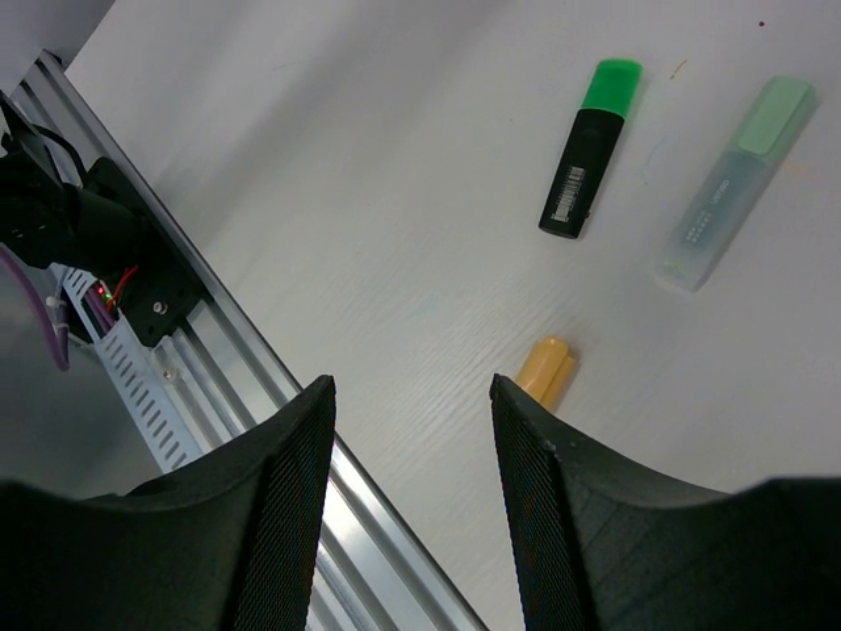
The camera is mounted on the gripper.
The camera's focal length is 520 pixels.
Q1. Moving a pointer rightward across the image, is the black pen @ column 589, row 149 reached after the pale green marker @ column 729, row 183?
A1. no

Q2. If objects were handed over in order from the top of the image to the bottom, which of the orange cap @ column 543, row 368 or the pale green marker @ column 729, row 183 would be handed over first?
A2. the pale green marker

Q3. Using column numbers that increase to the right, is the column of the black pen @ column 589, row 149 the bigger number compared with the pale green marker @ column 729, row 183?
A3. no

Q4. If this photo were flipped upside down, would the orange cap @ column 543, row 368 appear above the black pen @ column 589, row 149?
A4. yes

